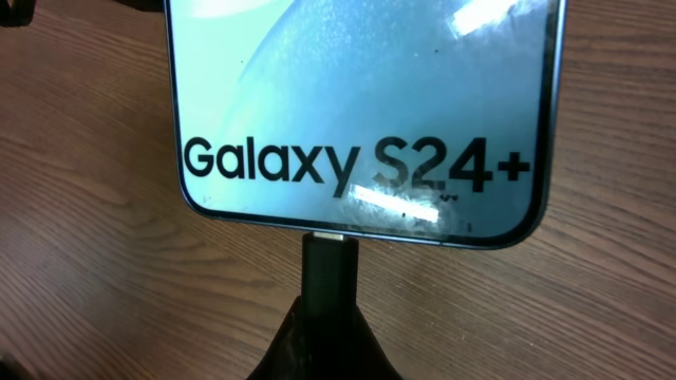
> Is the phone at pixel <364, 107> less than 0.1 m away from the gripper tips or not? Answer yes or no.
Yes.
